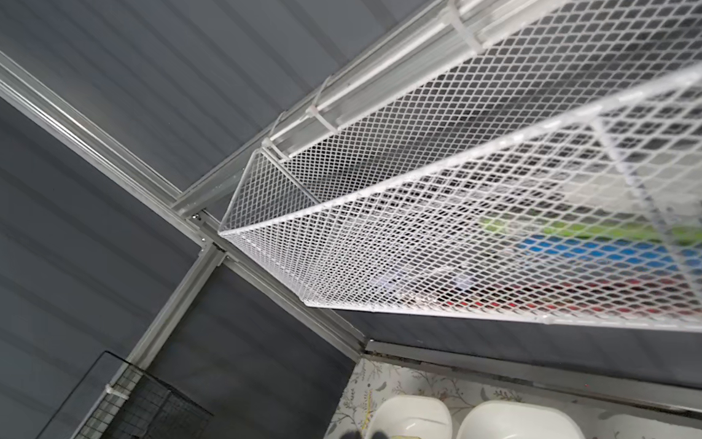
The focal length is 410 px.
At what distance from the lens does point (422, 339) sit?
761 millimetres

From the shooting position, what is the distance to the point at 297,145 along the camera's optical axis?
383mm

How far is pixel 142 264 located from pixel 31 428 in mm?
263

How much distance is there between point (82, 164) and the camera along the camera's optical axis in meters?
0.705

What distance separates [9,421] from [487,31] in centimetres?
78.0

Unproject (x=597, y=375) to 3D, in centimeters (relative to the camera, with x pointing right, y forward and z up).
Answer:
(31.5, 51.4, -18.6)

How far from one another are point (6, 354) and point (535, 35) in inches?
30.46

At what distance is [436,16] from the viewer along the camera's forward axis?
0.754 ft

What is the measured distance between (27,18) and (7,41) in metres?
0.122

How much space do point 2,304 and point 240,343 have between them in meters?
0.365

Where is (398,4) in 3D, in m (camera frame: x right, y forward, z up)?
(0.030, 0.256, 0.125)

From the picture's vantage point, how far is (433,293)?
25.4 cm

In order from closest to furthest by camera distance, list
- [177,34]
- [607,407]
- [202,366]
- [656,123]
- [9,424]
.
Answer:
[656,123]
[177,34]
[607,407]
[9,424]
[202,366]

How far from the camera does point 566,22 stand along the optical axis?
18.8cm

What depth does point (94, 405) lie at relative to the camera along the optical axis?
65.4 centimetres

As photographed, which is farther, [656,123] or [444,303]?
[444,303]

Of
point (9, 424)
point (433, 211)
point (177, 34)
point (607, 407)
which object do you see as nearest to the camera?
point (433, 211)

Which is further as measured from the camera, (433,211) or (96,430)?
(96,430)

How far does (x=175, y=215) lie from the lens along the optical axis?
75.6 centimetres

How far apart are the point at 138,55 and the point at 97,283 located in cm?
40.0

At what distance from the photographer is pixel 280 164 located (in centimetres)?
41.2

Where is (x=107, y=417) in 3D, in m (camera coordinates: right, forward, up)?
(-0.378, 0.658, -0.290)

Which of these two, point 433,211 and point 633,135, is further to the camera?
point 433,211
